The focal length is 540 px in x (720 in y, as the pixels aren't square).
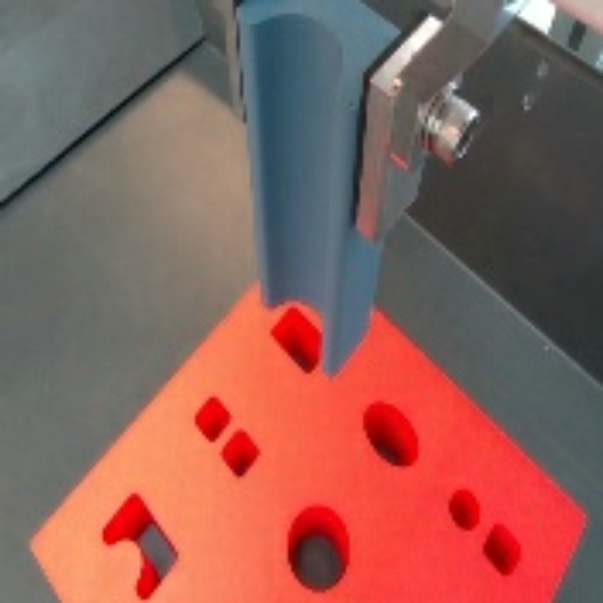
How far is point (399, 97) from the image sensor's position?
4.16 inches

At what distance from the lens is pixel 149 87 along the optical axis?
0.528 m

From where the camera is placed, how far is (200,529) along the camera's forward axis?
311mm

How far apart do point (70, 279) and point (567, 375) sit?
1.297ft

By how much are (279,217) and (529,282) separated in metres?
0.288

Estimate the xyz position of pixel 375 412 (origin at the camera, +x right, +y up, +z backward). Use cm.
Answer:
(4.7, -5.4, -35.1)

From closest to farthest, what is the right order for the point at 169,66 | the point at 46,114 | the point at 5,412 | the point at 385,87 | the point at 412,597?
1. the point at 385,87
2. the point at 412,597
3. the point at 5,412
4. the point at 46,114
5. the point at 169,66

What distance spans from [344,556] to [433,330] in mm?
155

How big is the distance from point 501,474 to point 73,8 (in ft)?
1.506

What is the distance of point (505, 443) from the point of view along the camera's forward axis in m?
0.334

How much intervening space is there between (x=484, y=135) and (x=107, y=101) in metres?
0.349

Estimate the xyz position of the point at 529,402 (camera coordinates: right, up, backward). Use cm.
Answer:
(16.7, -5.5, -39.9)

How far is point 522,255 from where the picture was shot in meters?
0.393

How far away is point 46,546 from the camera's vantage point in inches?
12.03

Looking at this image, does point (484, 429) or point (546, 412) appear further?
point (546, 412)

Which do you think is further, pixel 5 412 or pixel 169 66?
pixel 169 66

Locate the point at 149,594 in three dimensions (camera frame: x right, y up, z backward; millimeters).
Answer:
(-90, -129, -319)

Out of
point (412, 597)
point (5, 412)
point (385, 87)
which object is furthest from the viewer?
point (5, 412)

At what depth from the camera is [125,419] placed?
0.388 meters

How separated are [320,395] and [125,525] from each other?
133mm

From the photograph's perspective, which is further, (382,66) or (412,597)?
(412,597)

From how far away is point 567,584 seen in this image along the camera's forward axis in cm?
35.0

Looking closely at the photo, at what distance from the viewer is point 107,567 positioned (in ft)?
0.991
